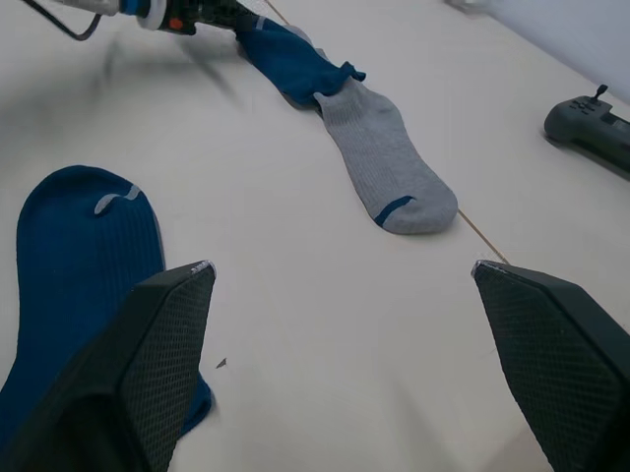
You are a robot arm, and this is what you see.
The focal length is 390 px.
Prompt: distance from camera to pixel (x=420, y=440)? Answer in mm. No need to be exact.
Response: That's 208mm.

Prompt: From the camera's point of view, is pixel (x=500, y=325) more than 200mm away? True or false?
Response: false

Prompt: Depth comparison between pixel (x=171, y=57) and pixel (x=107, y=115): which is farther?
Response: Probably pixel (x=171, y=57).

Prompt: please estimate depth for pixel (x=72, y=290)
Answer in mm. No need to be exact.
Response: It's 225mm away.

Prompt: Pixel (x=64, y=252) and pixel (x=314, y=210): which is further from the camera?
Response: Pixel (x=314, y=210).

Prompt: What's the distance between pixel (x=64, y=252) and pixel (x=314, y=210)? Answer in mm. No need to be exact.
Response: Roughly 172mm.

